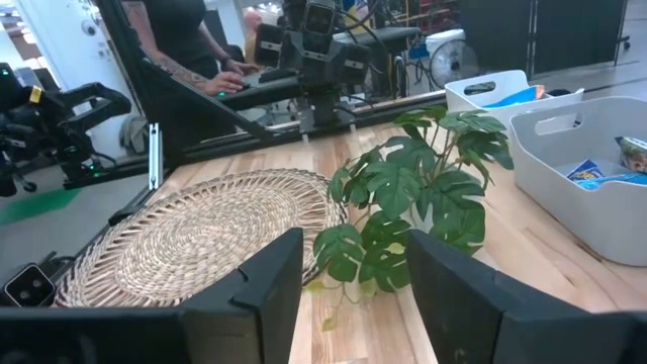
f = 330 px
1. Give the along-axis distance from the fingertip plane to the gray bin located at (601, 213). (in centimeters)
15.8
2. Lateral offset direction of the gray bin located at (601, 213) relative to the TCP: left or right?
right
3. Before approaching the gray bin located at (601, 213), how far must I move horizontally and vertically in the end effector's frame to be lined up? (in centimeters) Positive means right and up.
[22.9, -6.8]
